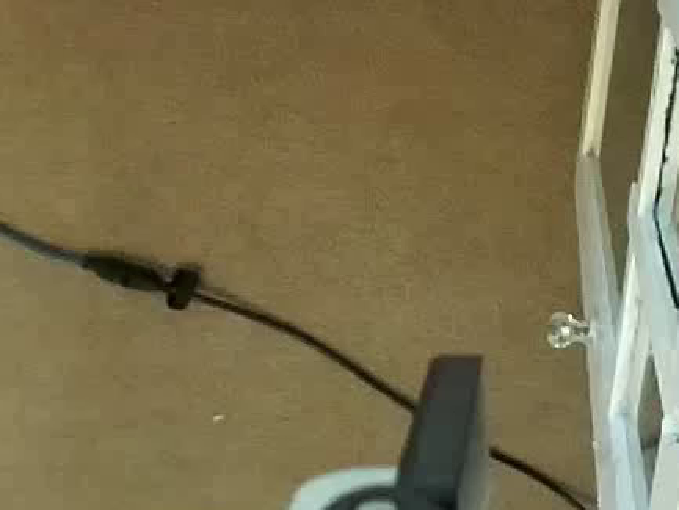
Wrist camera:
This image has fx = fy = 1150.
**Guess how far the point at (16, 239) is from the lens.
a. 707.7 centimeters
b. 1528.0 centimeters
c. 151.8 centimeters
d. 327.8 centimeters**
c. 151.8 centimeters

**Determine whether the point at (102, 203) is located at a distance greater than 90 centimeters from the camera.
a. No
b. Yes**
b. Yes

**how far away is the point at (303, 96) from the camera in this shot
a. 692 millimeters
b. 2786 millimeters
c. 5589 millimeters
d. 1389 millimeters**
d. 1389 millimeters

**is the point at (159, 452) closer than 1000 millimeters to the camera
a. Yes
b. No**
b. No

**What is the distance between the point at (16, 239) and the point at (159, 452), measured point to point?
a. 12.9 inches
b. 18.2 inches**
a. 12.9 inches

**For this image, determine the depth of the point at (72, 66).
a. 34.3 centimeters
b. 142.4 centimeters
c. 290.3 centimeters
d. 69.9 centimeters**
b. 142.4 centimeters

